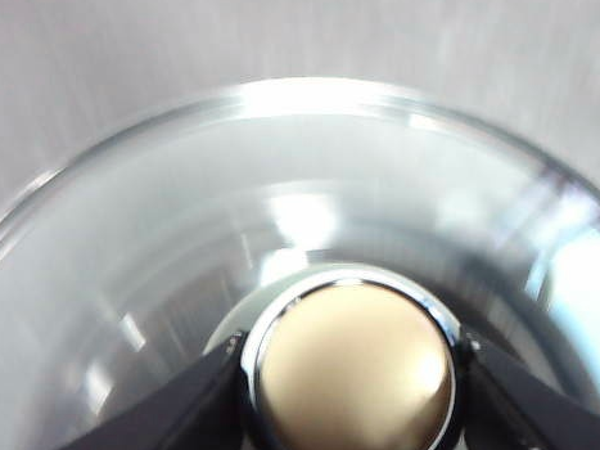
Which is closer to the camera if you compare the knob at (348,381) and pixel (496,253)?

knob at (348,381)

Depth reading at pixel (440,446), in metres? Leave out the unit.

0.10

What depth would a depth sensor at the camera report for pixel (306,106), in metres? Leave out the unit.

0.23

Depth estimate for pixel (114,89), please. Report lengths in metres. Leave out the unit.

0.50

